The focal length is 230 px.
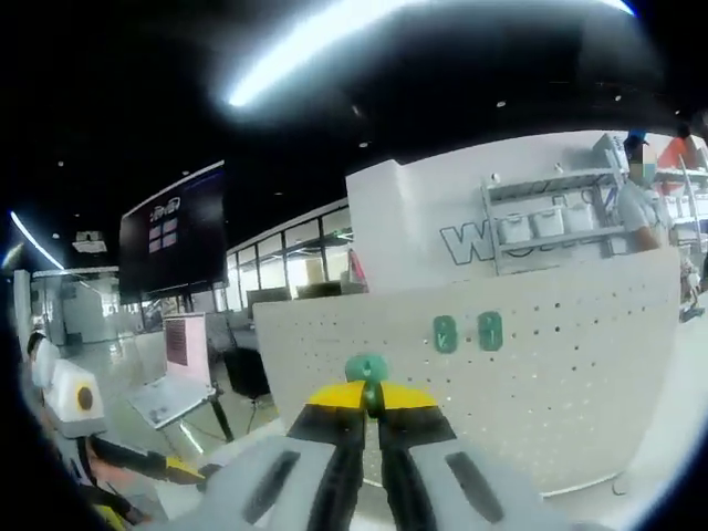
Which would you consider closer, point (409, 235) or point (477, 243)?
point (477, 243)

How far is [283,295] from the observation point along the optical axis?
9.958 feet

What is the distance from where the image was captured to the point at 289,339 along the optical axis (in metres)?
0.377

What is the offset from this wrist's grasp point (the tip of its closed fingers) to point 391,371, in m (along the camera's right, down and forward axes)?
(0.016, 0.072, 0.153)

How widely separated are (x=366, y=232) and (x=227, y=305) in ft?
15.355

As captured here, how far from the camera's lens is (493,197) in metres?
2.061

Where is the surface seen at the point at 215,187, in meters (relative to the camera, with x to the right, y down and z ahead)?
(-0.413, -0.226, 0.499)

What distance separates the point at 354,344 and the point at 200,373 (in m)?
0.590

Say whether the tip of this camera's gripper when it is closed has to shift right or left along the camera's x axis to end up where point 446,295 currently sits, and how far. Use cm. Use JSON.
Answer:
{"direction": "right", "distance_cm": 7.2}

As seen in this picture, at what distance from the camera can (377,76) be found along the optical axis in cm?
151.5

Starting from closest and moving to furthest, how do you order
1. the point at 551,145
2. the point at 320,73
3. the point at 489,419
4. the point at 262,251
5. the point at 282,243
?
the point at 489,419, the point at 320,73, the point at 551,145, the point at 282,243, the point at 262,251

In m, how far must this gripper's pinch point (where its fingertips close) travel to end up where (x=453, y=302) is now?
0.141

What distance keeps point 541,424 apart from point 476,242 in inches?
100.14

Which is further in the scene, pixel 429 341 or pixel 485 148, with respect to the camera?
pixel 485 148

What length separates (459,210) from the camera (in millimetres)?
2543

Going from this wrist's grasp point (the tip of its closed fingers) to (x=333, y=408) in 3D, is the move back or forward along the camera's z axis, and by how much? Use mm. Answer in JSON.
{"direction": "back", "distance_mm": 52}

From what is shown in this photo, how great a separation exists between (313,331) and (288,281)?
4.637 metres

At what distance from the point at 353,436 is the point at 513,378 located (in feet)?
0.753

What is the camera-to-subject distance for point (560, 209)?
1430mm

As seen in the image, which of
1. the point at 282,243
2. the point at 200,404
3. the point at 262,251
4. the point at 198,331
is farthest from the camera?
the point at 262,251

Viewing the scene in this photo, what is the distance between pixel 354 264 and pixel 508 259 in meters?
1.806

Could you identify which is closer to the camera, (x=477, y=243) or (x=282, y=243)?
(x=477, y=243)

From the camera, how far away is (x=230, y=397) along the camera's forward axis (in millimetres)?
2249

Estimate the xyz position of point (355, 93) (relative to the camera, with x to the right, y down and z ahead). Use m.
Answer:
(-0.128, -1.649, 1.705)

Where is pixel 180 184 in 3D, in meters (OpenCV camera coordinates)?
(-0.569, -0.265, 0.498)

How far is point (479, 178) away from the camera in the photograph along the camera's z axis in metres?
2.386

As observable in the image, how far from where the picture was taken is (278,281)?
16.095 feet
